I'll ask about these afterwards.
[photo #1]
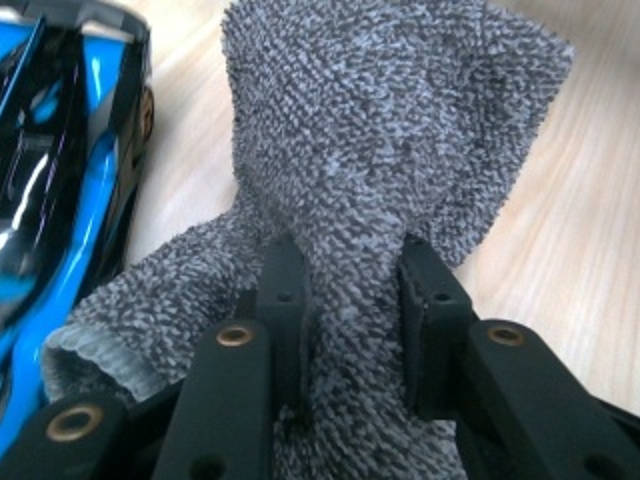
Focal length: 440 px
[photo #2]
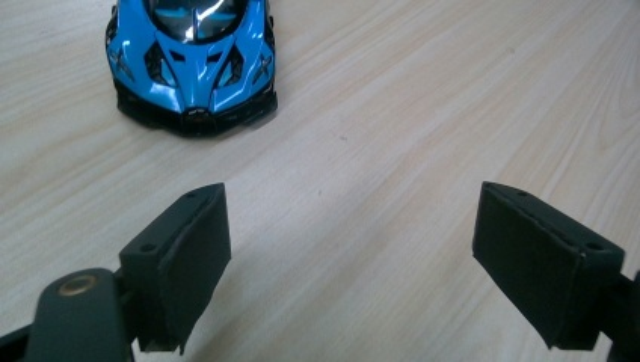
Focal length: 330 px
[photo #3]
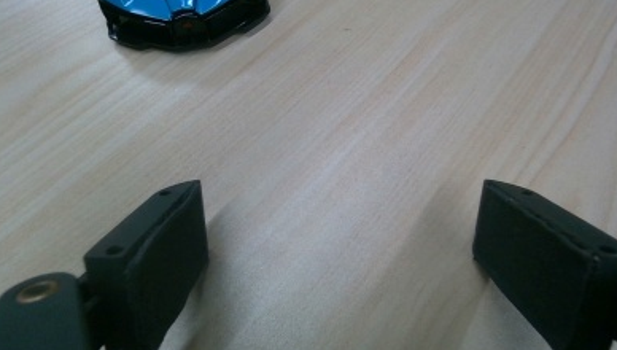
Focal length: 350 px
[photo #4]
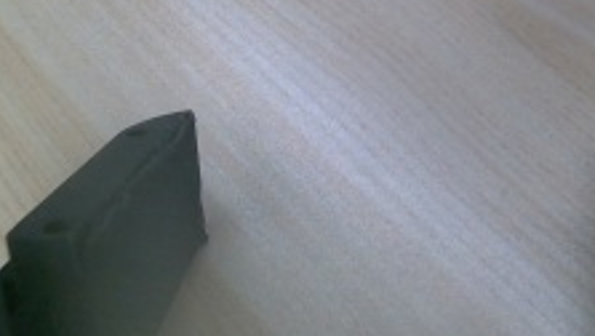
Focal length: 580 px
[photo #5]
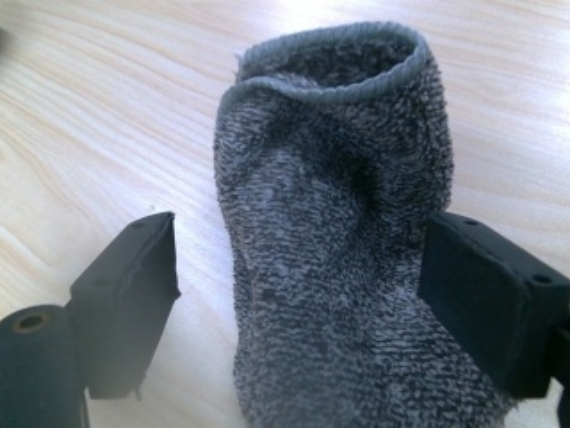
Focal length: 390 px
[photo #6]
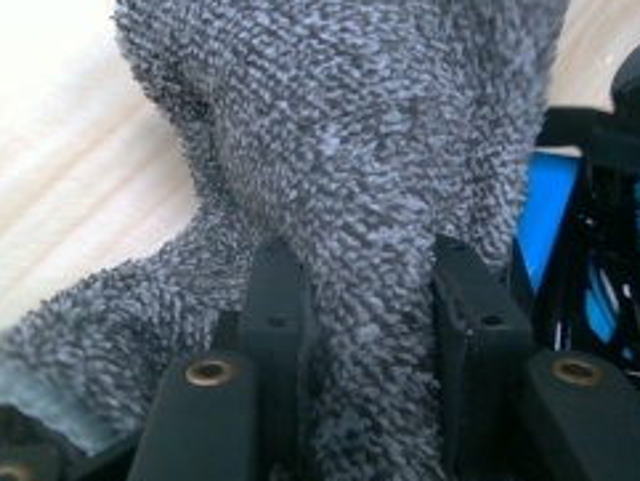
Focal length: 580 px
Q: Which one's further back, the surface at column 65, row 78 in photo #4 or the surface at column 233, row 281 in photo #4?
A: It's the surface at column 65, row 78 in photo #4.
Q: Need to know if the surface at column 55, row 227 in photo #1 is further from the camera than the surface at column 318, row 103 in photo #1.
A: Yes
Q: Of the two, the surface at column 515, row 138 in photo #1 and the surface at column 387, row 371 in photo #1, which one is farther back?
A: The surface at column 515, row 138 in photo #1, by depth.
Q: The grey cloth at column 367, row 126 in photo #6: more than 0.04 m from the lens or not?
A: Yes
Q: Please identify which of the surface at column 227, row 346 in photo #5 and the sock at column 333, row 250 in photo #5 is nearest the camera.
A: The sock at column 333, row 250 in photo #5 is in front.
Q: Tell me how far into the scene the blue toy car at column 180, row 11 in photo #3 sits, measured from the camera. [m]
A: It's about 0.132 m away.
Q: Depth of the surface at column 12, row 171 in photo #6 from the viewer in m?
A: About 0.142 m.
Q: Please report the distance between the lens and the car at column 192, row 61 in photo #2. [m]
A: Around 0.135 m.
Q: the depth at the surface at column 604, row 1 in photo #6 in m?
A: The depth is 0.191 m.
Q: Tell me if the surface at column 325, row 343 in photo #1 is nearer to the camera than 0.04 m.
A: No
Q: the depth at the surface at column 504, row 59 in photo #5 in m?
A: I'd estimate 0.211 m.
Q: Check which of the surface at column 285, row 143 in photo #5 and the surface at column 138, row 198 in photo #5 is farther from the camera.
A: The more distant is the surface at column 138, row 198 in photo #5.
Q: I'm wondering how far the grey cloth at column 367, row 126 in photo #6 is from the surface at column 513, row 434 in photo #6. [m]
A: Best guess: 0.046 m.
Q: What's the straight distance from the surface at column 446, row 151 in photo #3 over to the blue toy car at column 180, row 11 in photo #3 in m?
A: 0.113 m
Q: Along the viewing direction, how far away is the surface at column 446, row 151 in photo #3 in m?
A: The camera is 0.123 m from the surface at column 446, row 151 in photo #3.
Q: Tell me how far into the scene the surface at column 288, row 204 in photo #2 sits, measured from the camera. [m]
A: The surface at column 288, row 204 in photo #2 sits about 0.139 m away.
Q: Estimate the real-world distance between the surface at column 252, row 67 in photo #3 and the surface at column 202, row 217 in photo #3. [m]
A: Just about 0.076 m.
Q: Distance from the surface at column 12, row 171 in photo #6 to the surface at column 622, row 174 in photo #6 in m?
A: roughly 0.146 m
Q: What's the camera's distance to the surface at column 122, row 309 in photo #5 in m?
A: Estimated at 0.068 m.
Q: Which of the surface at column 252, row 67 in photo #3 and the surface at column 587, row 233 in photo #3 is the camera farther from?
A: the surface at column 252, row 67 in photo #3
